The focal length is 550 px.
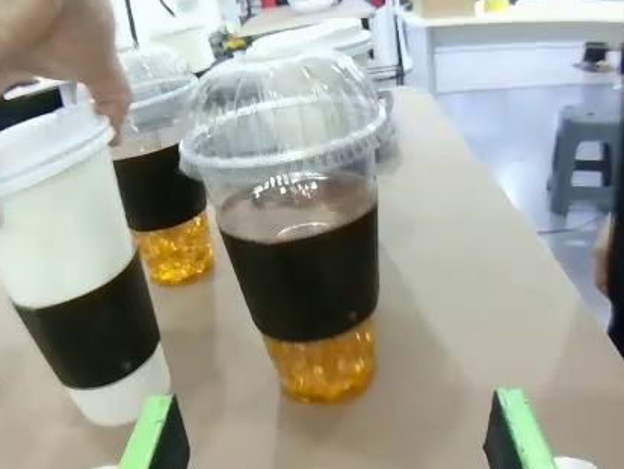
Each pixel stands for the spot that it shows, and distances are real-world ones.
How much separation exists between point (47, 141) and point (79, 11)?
0.185 feet

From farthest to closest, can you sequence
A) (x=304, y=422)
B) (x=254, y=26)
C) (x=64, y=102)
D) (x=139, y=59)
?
1. (x=254, y=26)
2. (x=64, y=102)
3. (x=139, y=59)
4. (x=304, y=422)

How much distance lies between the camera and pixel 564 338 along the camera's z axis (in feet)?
0.967

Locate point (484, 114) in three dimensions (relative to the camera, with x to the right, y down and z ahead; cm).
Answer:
(118.2, -83.8, 359.4)

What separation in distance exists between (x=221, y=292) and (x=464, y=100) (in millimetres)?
3922

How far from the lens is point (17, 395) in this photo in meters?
0.325

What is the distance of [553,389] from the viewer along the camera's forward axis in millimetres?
262

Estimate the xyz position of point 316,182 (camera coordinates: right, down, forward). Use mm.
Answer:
(2, -20, 208)

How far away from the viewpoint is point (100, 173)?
240mm

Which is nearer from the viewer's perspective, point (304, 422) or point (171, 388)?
point (304, 422)

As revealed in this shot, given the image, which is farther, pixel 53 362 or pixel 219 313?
pixel 219 313

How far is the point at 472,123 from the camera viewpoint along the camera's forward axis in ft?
11.220

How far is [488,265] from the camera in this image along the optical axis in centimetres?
37.8

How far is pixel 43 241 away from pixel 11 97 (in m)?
2.558

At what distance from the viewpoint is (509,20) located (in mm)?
1602

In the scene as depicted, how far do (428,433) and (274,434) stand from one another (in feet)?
0.259

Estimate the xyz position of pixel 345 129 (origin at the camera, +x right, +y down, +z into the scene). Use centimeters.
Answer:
(1.2, -4.0, 20.7)

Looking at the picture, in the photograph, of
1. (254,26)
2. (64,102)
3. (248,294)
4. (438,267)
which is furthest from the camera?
(254,26)

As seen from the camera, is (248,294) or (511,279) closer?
(248,294)

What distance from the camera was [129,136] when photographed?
34.9 cm

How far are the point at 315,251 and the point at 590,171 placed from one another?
248.2 cm

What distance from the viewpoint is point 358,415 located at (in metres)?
0.274

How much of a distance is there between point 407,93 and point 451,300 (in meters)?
0.546
